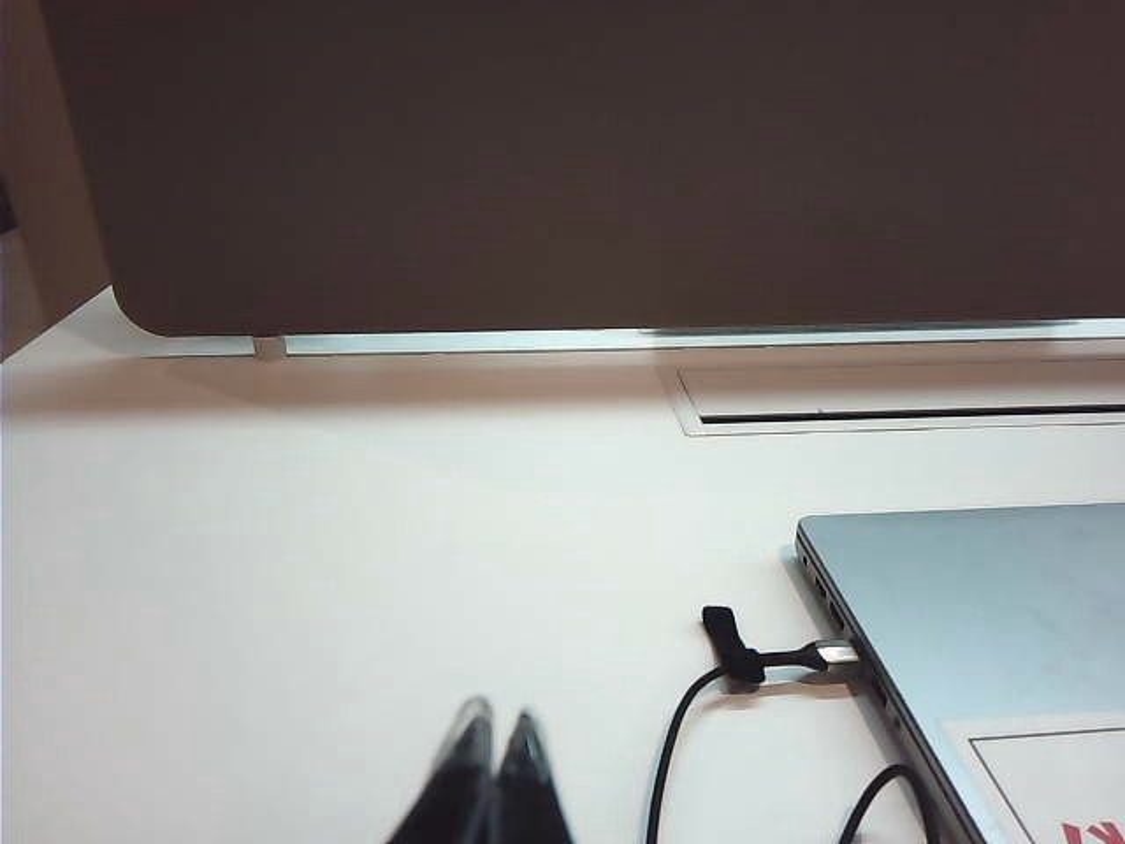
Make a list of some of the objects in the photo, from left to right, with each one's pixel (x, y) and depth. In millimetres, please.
dark brown panel: [278, 166], 554 mm
black cable: [929, 813], 269 mm
silver laptop: [992, 642], 317 mm

